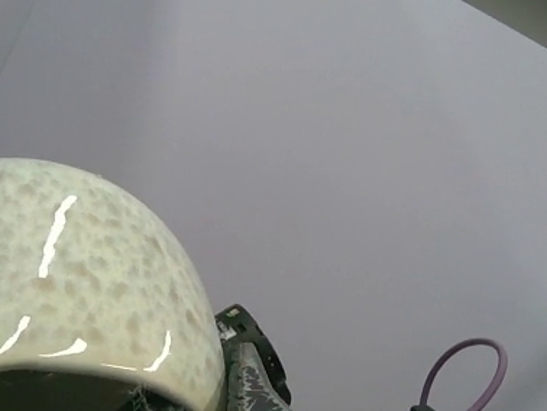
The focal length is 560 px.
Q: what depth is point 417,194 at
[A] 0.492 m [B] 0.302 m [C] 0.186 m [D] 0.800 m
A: D
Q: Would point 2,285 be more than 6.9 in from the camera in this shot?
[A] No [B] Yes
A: A
